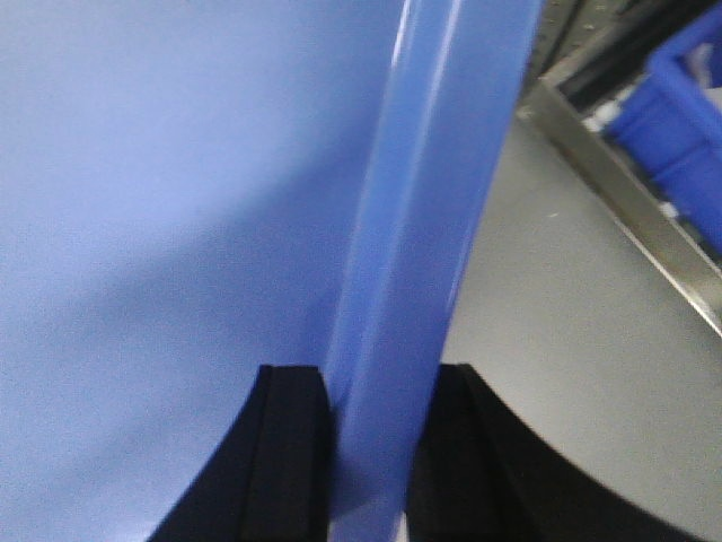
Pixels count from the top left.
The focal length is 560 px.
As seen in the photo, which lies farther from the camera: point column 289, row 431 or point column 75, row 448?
Point column 75, row 448 is farther.
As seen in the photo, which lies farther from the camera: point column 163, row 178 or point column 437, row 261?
Point column 163, row 178 is farther.
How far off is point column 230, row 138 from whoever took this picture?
Depth: 0.167 meters.
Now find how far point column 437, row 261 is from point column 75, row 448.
About 0.131 meters apart.
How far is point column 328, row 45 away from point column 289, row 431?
Somewhere around 0.112 meters.
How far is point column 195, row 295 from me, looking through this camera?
Approximately 0.165 meters.
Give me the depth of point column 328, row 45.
Estimated at 0.157 meters.
